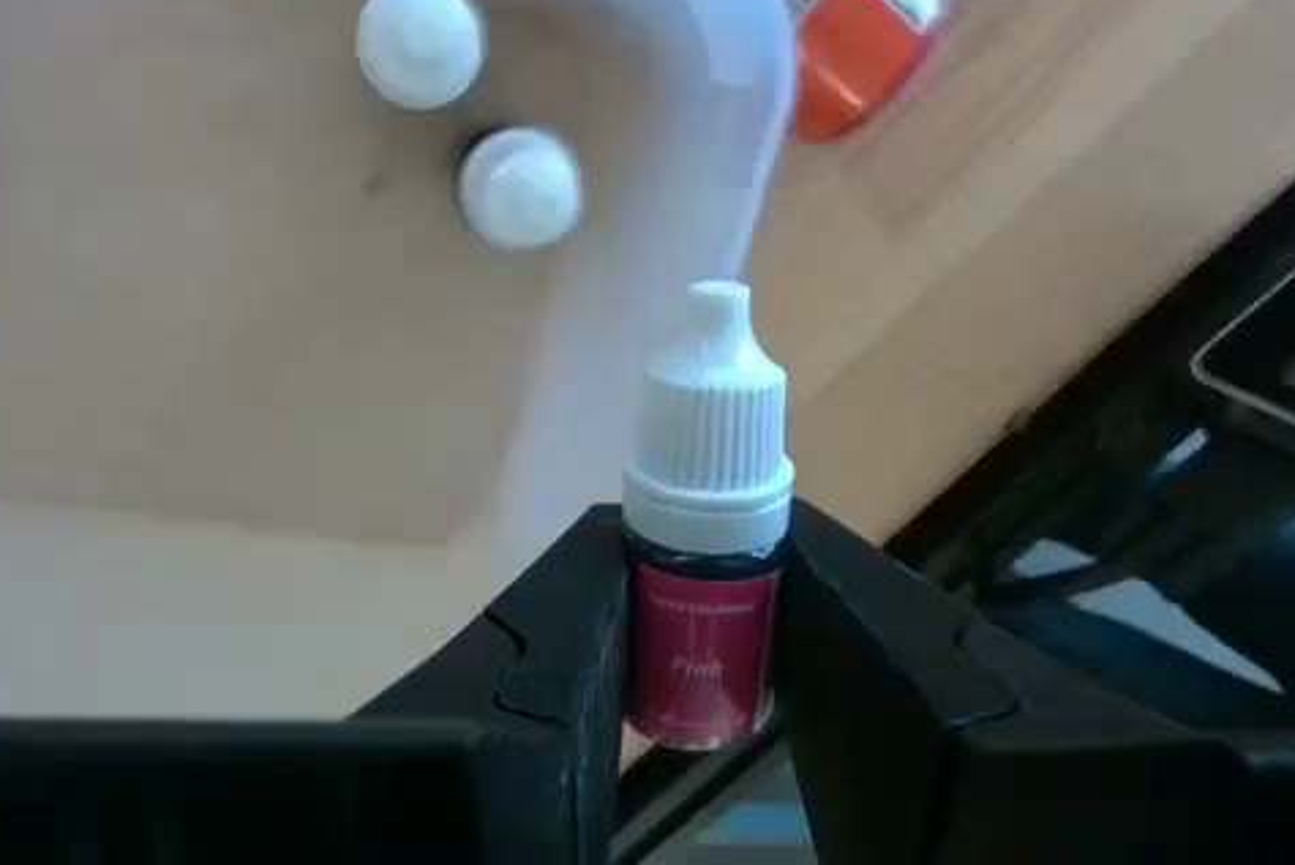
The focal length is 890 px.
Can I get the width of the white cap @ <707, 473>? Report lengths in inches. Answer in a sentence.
From the image, the width of the white cap @ <707, 473> is estimated at 0.6 inches.
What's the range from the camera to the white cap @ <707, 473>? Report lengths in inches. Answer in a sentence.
In camera coordinates, the white cap @ <707, 473> has a depth of 3.4 inches.
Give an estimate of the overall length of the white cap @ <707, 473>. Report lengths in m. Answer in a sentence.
The actual length of the white cap @ <707, 473> is close to 0.027 metres.
